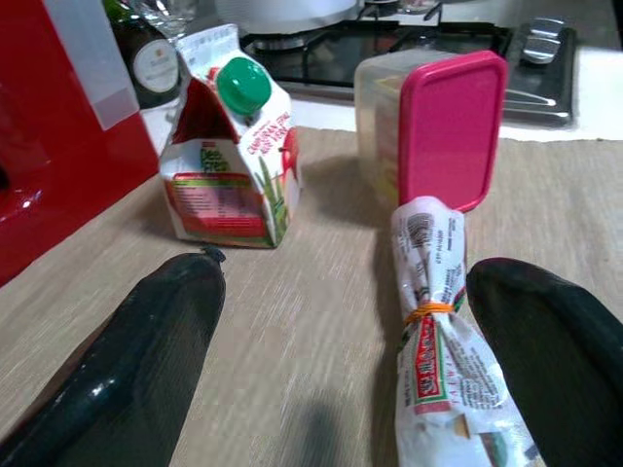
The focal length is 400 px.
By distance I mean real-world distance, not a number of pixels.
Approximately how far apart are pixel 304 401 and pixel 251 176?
4.59 inches

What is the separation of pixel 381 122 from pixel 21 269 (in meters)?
0.237

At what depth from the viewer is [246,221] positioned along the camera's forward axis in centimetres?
23.3

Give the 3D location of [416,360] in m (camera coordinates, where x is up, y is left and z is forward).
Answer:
(-0.049, -0.040, 0.156)

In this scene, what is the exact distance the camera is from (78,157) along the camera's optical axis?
0.255m

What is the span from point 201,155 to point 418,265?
0.435ft

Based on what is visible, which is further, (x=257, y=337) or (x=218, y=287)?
(x=257, y=337)

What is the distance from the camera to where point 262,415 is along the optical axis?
16.4 centimetres

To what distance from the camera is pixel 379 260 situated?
225 mm

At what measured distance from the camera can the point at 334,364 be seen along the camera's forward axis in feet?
0.585

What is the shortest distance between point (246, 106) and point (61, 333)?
0.154 m

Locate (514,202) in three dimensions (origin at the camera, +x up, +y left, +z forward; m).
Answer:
(0.021, -0.128, 0.252)

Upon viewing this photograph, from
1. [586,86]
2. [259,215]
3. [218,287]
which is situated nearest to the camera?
[218,287]

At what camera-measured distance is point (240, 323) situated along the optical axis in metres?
0.201

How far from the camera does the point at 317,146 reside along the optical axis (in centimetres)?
32.9

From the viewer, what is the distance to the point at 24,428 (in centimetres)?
5.1

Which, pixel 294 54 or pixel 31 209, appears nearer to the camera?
pixel 31 209

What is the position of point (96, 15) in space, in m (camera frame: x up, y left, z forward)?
(0.141, 0.138, 0.250)

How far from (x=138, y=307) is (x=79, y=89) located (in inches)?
9.28

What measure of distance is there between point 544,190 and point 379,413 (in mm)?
190

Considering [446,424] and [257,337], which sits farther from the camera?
[257,337]

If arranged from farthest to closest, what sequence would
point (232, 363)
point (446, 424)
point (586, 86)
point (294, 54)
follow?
point (294, 54), point (586, 86), point (232, 363), point (446, 424)

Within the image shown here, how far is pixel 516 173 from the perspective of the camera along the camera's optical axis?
27.6 cm
